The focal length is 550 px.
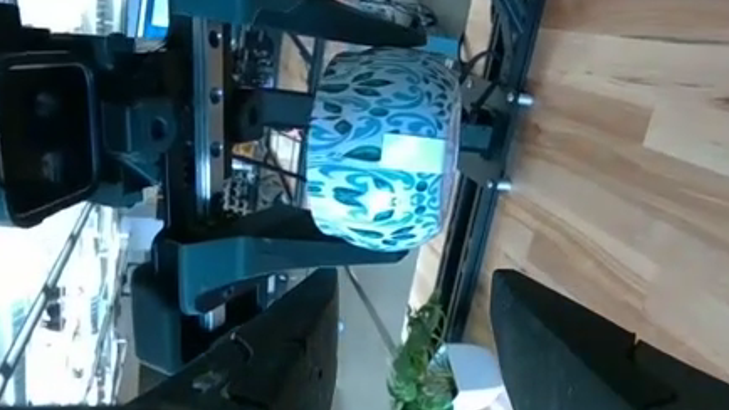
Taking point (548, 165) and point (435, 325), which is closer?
point (548, 165)

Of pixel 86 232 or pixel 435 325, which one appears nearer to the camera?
pixel 435 325

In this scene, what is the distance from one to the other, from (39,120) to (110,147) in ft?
0.091

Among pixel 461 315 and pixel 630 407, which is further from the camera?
pixel 461 315

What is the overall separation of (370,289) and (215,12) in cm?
365.4

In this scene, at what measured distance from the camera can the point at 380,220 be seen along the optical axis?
15.1 cm

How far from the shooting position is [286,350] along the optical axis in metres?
0.072

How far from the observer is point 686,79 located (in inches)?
16.99

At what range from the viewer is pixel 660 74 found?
0.456m

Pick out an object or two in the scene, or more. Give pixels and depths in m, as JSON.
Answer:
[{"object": "jar", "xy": [377, 140], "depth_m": 0.143}]

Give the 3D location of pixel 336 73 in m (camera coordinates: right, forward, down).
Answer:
(-0.008, 0.152, -0.037)

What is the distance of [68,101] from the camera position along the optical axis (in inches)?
6.98

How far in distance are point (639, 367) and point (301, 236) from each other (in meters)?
0.138

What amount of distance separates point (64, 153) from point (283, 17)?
0.271 ft

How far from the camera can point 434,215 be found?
15.3 cm

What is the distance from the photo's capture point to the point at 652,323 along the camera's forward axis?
0.453m

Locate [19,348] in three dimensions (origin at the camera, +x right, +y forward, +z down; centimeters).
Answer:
(-257.0, 409.3, 107.1)

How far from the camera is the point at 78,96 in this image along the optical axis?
0.182 meters
